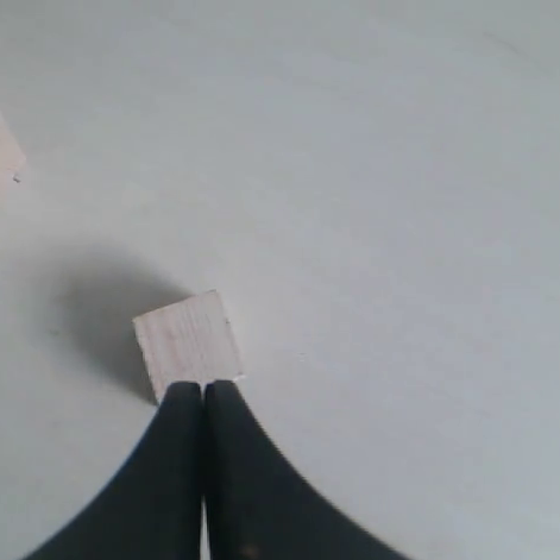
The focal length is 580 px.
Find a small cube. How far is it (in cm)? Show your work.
Location: (186, 338)
Opposite edges: (145, 360), (232, 332)
Size in pixels = √((232 - 145)² + (360 - 332)²) = 91 px
True size ≈ 4.9 cm
Depth = focal length · true size / size in pixels = 580 · 4.9 / 91 = 31.2 cm
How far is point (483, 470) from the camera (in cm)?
35.1
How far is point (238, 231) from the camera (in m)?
0.38
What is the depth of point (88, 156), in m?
0.39
